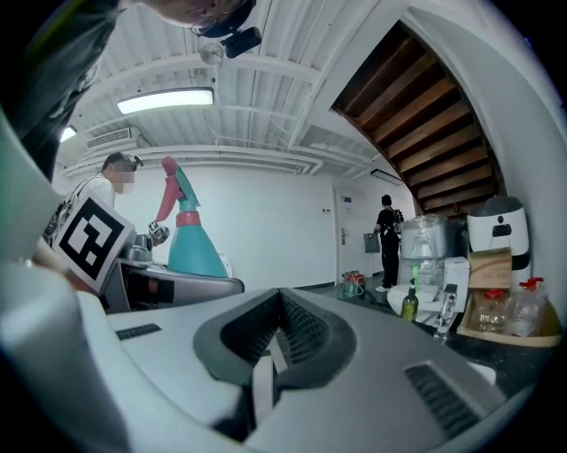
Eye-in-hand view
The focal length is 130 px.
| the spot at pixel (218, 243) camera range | 2.00 m |
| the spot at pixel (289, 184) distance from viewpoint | 2.47 m |
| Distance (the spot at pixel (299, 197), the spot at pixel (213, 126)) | 1.88 m |
